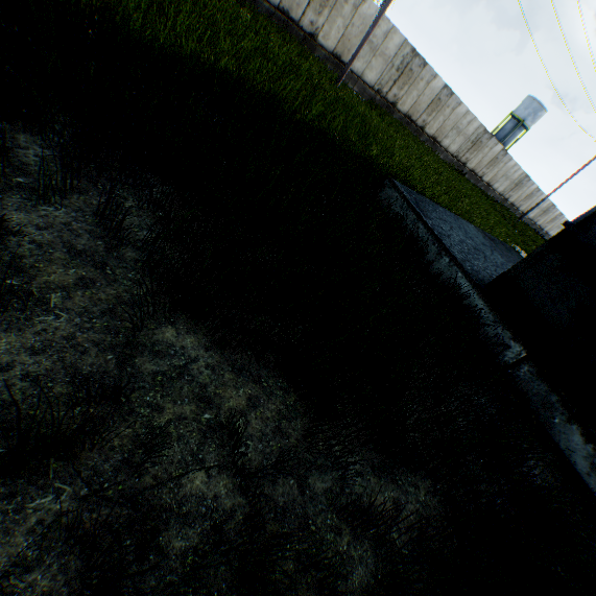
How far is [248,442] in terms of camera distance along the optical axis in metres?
2.23

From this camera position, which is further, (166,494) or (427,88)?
(427,88)

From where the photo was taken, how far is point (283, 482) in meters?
2.18

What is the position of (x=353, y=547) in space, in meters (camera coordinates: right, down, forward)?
(0.37, 1.64, 2.16)

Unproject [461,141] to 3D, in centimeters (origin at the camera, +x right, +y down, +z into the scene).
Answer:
(1332, -1265, 2690)

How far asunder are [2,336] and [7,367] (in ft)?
0.64

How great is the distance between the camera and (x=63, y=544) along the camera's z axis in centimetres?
145

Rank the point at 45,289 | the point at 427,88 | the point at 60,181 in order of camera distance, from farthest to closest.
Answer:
the point at 427,88 → the point at 60,181 → the point at 45,289

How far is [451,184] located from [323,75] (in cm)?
802

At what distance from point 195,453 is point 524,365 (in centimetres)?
505

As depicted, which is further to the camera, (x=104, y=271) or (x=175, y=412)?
(x=104, y=271)

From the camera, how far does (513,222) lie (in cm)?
2756

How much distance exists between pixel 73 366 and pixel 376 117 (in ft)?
57.0

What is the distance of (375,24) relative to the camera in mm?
13803

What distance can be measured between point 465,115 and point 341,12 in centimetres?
1306

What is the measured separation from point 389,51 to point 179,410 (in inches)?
923

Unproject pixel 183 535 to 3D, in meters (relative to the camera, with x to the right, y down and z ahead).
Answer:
(-0.58, 1.22, 1.70)

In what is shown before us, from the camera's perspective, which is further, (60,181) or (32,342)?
(60,181)

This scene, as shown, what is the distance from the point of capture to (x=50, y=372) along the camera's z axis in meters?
1.86

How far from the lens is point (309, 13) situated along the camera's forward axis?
16.5 meters

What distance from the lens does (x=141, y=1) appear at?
5995 millimetres

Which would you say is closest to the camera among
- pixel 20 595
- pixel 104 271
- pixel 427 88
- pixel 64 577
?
pixel 20 595

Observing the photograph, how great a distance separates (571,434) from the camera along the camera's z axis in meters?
4.47
